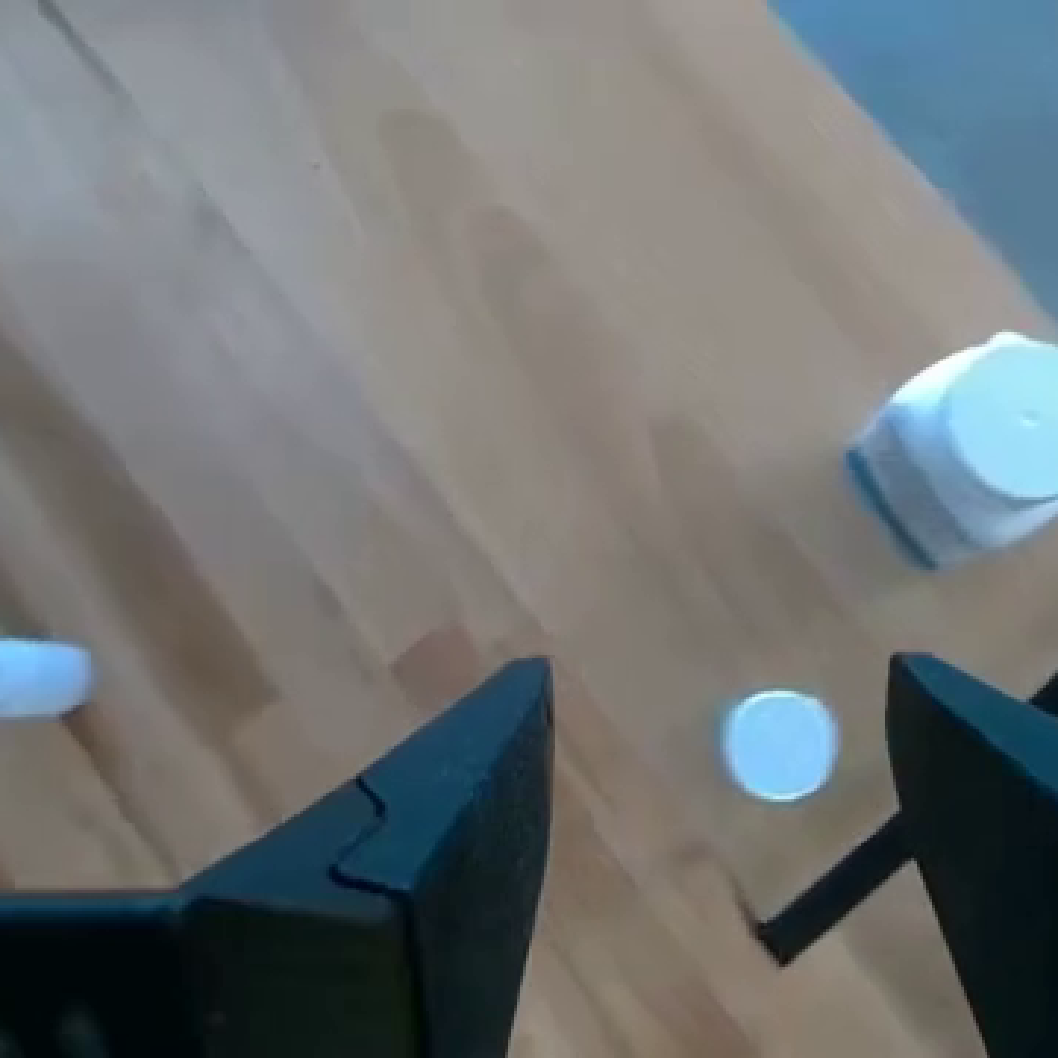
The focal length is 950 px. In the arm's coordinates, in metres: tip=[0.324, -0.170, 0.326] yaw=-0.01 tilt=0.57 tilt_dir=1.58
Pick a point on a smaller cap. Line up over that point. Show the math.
Smaller cap: at (780, 745)
Spot straight below the gripper: (682, 716)
Gap right in the image ~ 0.022 m
Gap up in the image ~ -0.008 m
Image right, in the arm's axes = (cos(yaw), sin(yaw)) = (cos(-0.01), sin(-0.01)) = (1.000, -0.010)
Image up, in the arm's axes = (-sin(yaw), cos(yaw)) = (0.010, 1.000)
Move = gap right * image right + gap up * image up = 0.022 * (1.000, -0.010) + (-0.008) * (0.010, 1.000) = (0.022, -0.008) m
Target = tip + move = (0.324, -0.170) + (0.022, -0.008) = (0.346, -0.178) m
Length of the move = sqrt(0.022**2 + (-0.008)**2) = 0.023 m
Lined up before the move (within 0.02 m)? 0.023 >= 0.02, so no
